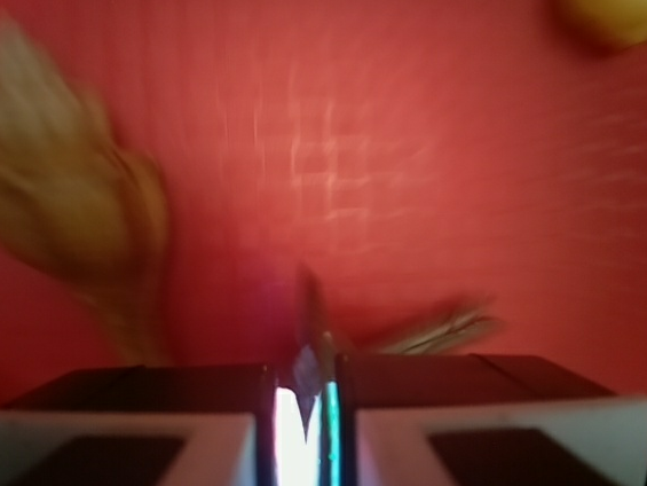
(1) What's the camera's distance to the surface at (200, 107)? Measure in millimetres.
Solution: 89 millimetres.
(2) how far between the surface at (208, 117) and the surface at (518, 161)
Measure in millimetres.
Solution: 83 millimetres.
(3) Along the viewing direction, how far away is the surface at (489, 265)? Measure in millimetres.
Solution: 108 millimetres.
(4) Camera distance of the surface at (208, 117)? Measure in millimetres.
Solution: 90 millimetres.
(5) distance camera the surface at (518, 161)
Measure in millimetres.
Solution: 106 millimetres.
